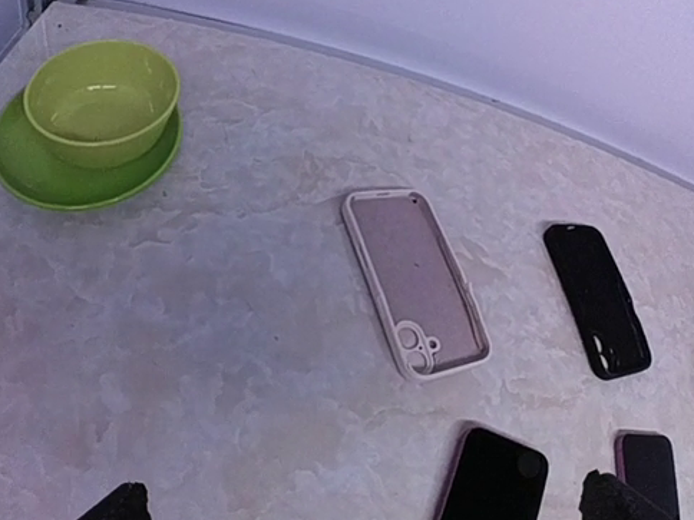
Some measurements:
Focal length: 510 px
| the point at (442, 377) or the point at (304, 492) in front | The point at (304, 492). |
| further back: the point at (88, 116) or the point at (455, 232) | The point at (455, 232). |
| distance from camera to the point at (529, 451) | 31.9 cm. |
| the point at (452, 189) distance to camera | 43.8 cm. |
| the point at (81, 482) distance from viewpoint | 23.7 cm. |
